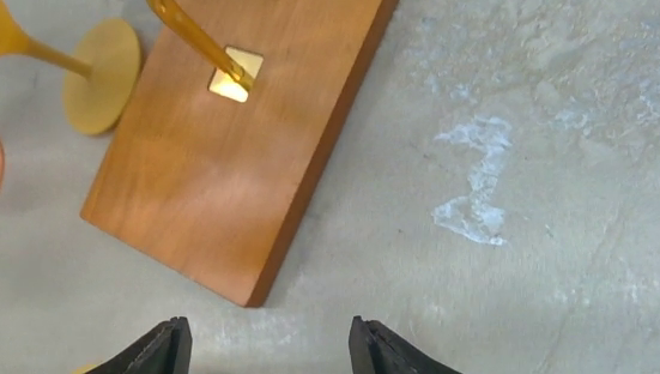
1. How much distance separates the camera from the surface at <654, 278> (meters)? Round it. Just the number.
0.21
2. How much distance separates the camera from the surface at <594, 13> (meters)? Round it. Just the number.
0.25
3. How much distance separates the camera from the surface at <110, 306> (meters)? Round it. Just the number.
0.29
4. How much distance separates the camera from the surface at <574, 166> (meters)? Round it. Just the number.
0.23
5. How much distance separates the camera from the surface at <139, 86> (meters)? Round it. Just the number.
0.29
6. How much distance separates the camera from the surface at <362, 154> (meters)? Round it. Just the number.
0.26
